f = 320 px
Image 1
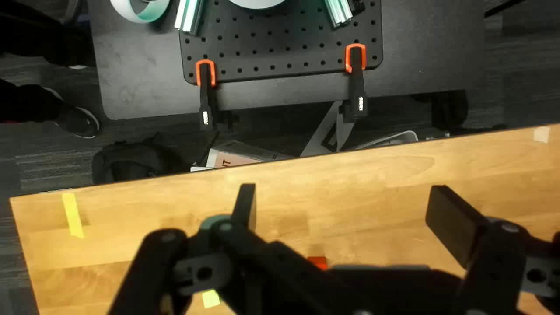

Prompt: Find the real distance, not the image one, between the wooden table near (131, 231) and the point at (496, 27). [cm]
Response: 145.2 centimetres.

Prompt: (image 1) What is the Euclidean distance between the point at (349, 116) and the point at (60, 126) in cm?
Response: 124.4 centimetres.

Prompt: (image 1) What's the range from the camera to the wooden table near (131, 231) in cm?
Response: 59.3 centimetres.

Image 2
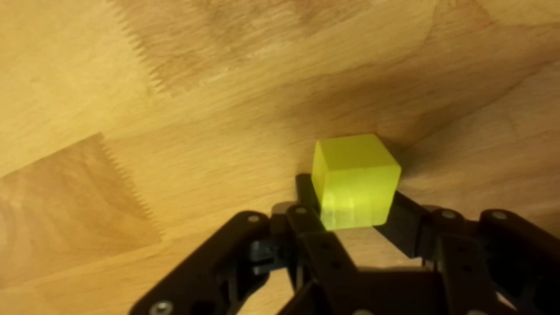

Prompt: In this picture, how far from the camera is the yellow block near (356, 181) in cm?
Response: 13.0 centimetres.

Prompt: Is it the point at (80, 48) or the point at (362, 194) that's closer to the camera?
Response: The point at (362, 194).

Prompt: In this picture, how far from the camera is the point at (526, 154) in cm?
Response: 14.7 centimetres.

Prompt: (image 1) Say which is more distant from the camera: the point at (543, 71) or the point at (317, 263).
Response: The point at (543, 71).

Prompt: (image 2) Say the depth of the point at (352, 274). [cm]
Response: 8.4 centimetres.

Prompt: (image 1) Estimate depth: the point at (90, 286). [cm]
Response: 61.3 centimetres.

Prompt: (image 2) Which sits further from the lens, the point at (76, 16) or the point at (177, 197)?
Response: The point at (177, 197).

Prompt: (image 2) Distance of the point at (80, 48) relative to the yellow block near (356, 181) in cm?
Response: 14.9 centimetres.

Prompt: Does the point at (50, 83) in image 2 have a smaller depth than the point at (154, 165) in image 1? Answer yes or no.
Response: Yes.

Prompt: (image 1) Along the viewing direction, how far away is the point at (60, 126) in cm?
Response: 127.9 centimetres.

